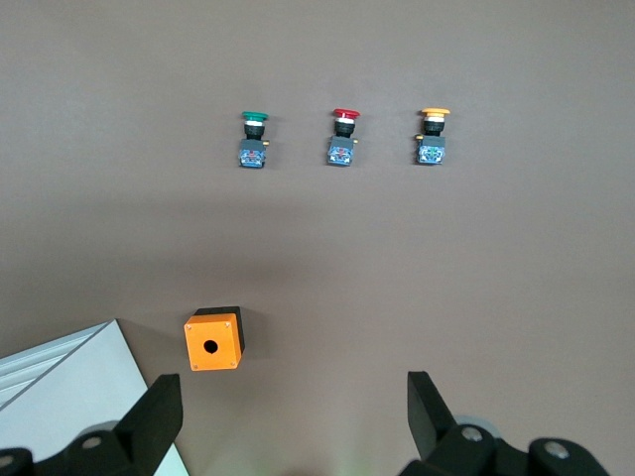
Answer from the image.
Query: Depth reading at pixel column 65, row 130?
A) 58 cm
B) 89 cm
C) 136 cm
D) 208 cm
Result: A
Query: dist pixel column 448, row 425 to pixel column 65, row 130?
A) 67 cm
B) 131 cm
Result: A
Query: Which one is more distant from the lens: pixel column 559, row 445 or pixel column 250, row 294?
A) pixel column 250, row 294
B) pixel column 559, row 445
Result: A
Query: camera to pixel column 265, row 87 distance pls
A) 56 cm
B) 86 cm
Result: A
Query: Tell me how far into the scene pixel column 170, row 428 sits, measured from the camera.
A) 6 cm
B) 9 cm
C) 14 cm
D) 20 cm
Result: C
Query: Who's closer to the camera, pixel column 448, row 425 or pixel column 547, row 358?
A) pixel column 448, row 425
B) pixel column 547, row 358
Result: A
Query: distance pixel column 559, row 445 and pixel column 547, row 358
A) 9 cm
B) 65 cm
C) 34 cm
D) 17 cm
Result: B
